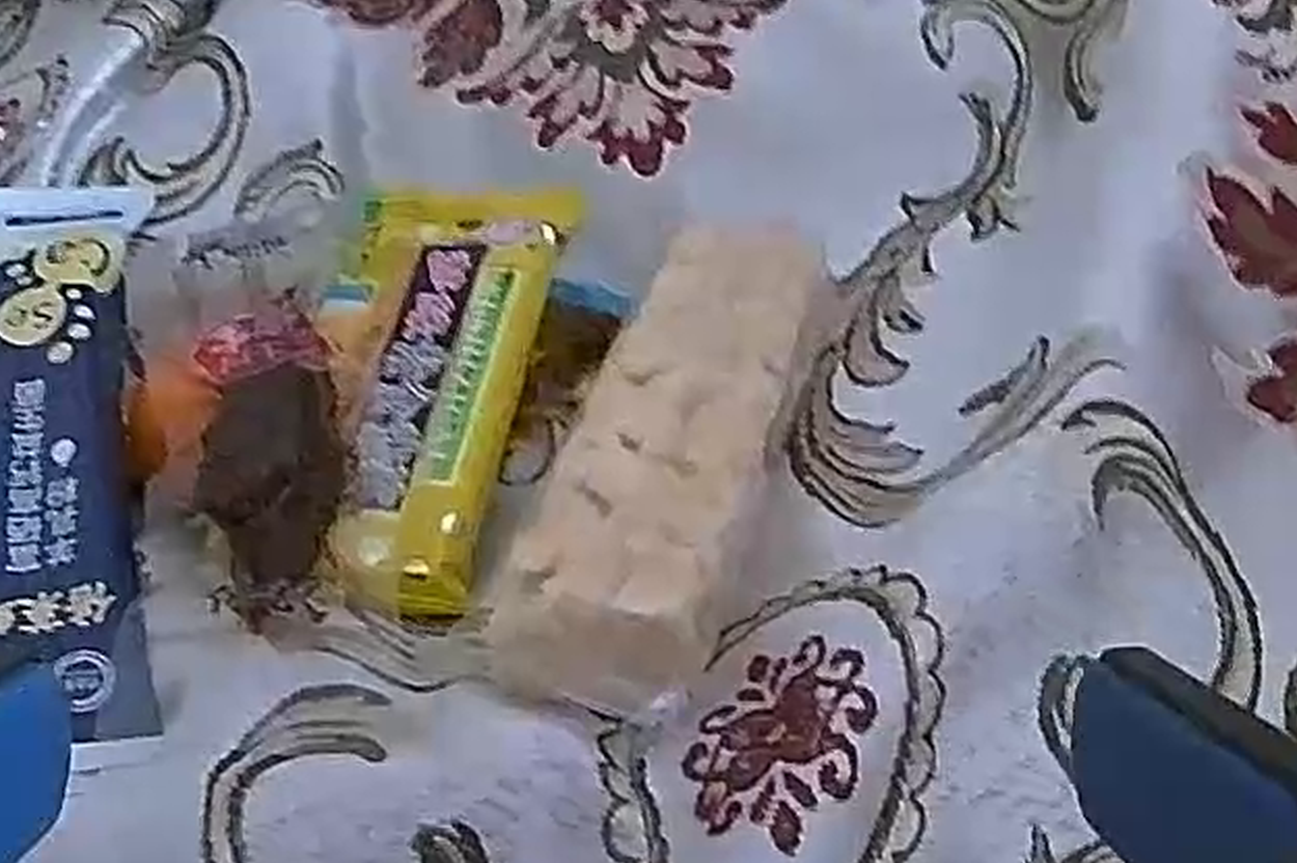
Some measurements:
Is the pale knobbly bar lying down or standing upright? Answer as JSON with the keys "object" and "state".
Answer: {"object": "pale knobbly bar", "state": "lying down"}
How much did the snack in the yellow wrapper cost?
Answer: I can't tell its price from the photo.
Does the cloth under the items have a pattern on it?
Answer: Yes, it has a pattern of dark red flowers and curling scrolls.
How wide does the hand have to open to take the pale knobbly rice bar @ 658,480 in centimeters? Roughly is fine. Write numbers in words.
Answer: Four centimetres.
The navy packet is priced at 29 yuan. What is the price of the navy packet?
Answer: 29 yuan
